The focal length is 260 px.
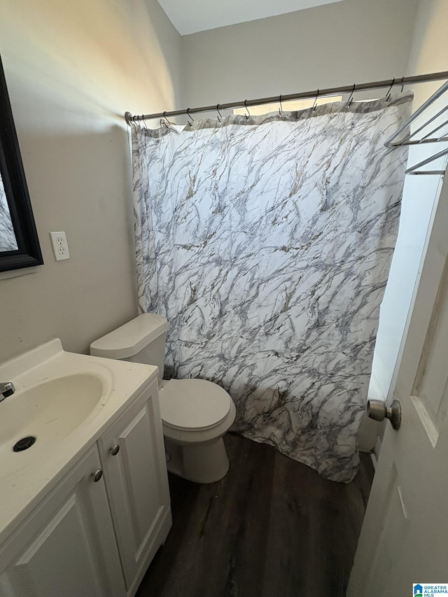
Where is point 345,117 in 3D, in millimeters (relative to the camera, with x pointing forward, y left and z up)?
(1150, -538, 800)

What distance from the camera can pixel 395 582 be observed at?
553 mm

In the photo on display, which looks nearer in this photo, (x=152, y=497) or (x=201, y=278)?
(x=152, y=497)

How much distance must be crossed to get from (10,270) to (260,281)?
108cm

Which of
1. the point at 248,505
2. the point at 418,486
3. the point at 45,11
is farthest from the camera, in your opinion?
the point at 248,505

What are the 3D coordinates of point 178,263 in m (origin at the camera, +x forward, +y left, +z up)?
(1.54, 0.27, 0.21)

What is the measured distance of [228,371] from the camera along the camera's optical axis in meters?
1.65

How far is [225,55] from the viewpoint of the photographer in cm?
170

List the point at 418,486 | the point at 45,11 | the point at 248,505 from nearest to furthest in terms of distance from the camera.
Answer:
the point at 418,486, the point at 45,11, the point at 248,505

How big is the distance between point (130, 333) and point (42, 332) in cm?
39

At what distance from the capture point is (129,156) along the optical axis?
1454mm

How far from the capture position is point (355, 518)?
128cm

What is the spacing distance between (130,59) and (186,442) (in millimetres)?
1970

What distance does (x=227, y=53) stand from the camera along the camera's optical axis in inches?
66.6

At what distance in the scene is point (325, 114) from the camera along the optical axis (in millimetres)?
1171

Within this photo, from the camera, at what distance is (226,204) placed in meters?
1.38

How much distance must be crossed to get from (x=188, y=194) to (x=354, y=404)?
1.46 m

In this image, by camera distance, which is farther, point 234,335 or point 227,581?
point 234,335

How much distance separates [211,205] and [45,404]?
1.15m

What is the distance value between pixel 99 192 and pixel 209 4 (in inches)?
52.2

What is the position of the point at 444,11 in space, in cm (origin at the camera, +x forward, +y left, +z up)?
(107, -90, 118)

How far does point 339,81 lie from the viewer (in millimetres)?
1553

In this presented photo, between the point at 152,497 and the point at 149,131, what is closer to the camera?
the point at 152,497
